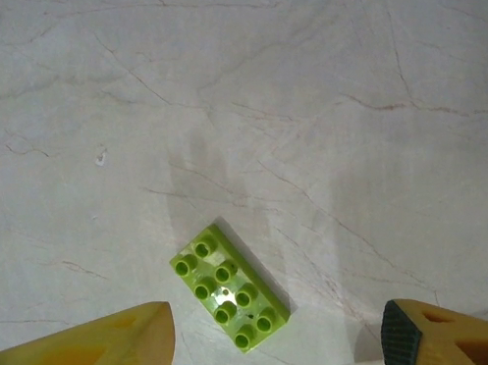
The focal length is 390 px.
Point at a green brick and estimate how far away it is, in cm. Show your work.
Pixel: (230, 286)
Edges: (190, 242), (268, 335)
Size in the image = √((268 − 190)² + (335 − 242)²) = 121 px
Real size ≈ 6.1 cm
Depth = focal length × real size / size in the image = 390 × 6.1 / 121 = 19.7 cm
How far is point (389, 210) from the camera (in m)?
0.182
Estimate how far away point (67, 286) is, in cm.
23.9
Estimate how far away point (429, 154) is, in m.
0.174
